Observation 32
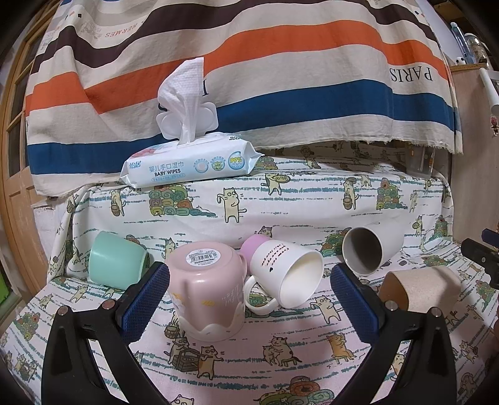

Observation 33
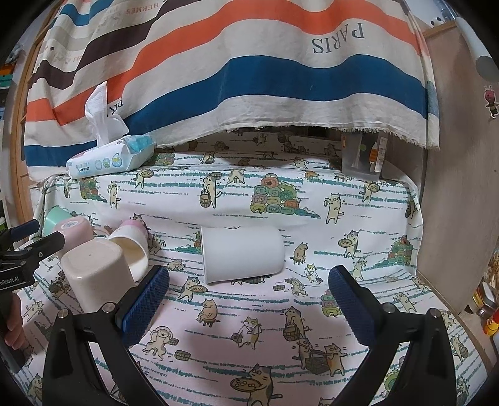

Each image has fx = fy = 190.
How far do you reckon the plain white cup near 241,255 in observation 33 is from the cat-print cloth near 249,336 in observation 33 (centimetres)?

10.4 cm

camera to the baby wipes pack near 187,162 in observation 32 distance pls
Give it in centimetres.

25.5 cm

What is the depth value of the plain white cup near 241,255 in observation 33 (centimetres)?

24.1 cm

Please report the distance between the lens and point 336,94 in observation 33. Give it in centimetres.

25.2 cm

